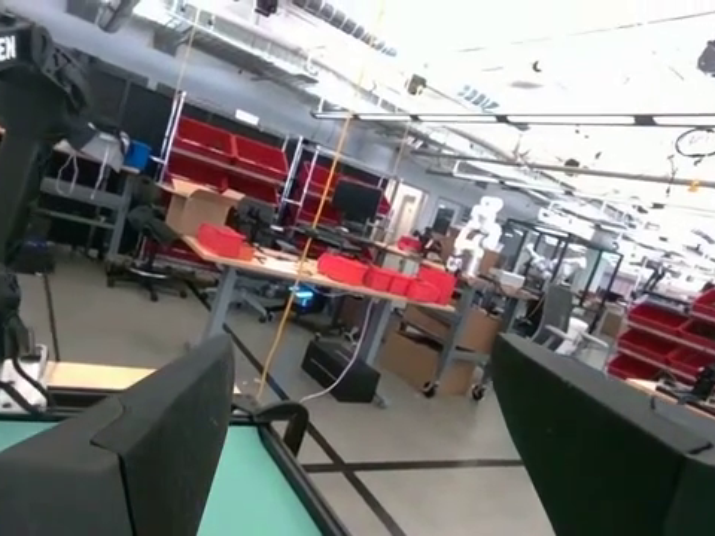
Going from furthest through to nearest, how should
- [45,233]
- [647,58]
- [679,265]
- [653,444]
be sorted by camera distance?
[679,265], [647,58], [45,233], [653,444]

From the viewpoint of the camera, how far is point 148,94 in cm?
363.3

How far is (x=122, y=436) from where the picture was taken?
5.8 centimetres

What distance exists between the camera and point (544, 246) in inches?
195.09

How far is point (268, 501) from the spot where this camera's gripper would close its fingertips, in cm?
49.9

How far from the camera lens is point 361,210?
4111 mm

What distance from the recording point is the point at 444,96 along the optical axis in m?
4.799

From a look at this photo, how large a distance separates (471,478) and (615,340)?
2.938 metres

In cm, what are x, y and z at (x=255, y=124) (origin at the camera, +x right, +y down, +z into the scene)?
(-89.4, -125.1, 412.2)

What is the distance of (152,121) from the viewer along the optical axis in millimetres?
3671

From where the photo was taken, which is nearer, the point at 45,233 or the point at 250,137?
the point at 45,233

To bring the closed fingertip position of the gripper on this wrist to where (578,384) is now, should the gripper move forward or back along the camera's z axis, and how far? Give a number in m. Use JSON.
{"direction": "back", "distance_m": 0.029}

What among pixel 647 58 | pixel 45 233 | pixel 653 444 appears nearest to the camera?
pixel 653 444

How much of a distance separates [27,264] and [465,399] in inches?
130.96

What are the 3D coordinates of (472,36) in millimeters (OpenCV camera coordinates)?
(954, -1937, 4102)

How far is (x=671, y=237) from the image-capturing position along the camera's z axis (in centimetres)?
467.8

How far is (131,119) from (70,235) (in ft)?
3.408

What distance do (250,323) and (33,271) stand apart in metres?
1.580

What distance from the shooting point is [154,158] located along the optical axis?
365.3 centimetres

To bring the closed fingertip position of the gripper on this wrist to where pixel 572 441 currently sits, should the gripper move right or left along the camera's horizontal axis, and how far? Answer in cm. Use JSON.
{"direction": "right", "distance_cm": 3.4}

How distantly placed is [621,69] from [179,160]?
3543 mm

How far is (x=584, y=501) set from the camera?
0.078 m

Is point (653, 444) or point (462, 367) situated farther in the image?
point (462, 367)

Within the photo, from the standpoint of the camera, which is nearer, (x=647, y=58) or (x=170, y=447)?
(x=170, y=447)

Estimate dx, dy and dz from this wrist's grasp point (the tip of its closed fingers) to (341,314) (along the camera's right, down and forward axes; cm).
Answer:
(-14.0, 36.8, 386.4)

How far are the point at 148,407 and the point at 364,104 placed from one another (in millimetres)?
4945

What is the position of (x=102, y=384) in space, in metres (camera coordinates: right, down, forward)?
(-0.348, 0.159, 0.623)
